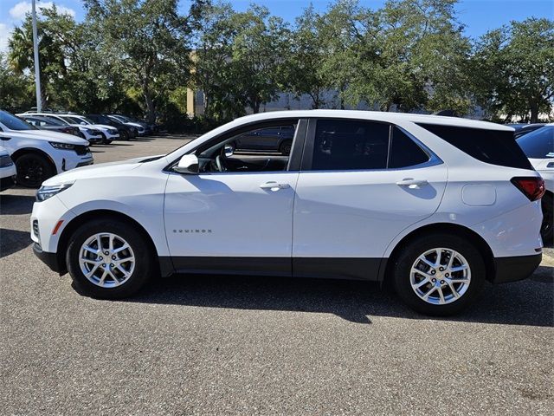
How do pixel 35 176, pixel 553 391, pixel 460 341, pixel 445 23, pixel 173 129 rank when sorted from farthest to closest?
pixel 173 129, pixel 445 23, pixel 35 176, pixel 460 341, pixel 553 391

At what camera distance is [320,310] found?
4145 millimetres

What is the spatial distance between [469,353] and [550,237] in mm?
3913

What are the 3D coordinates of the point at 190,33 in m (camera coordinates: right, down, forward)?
(-6.75, -13.66, 36.28)

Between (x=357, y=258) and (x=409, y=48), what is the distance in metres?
32.8

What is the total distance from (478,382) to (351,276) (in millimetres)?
1311

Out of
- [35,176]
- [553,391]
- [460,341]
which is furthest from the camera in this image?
[35,176]

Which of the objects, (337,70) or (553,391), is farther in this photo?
(337,70)

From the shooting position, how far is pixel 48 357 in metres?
3.28

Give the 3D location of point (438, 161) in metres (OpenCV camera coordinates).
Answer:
(1.38, -0.40, 3.96)

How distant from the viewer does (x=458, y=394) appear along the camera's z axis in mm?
2947

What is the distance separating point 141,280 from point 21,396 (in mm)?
1493

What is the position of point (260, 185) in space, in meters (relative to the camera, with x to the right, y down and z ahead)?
(-0.14, -0.19, 3.97)

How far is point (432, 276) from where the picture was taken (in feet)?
13.1

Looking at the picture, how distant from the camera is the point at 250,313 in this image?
13.4 feet

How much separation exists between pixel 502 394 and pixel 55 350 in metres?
3.09

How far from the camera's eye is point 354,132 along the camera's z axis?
410 cm

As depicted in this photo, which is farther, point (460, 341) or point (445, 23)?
point (445, 23)

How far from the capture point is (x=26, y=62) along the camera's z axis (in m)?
39.9

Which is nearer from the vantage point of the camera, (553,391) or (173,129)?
(553,391)

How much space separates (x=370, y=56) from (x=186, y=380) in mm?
34918

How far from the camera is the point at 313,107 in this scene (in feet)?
140

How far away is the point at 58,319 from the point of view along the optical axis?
387 cm
